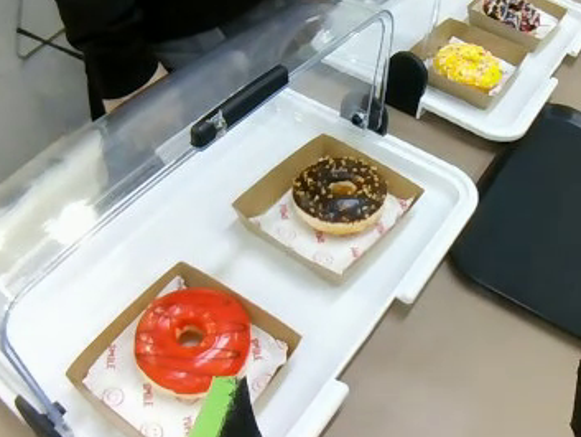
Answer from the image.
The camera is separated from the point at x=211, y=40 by 76.8 centimetres.
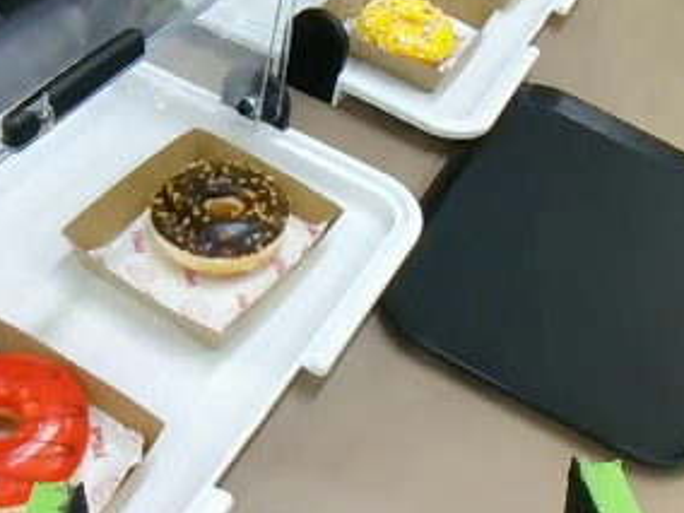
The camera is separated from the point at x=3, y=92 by 37.6 centimetres.
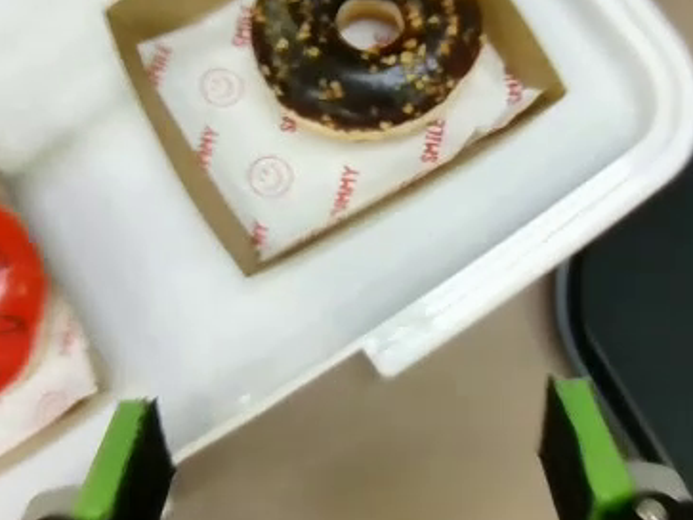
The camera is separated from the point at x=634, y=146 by 26.5 centimetres.
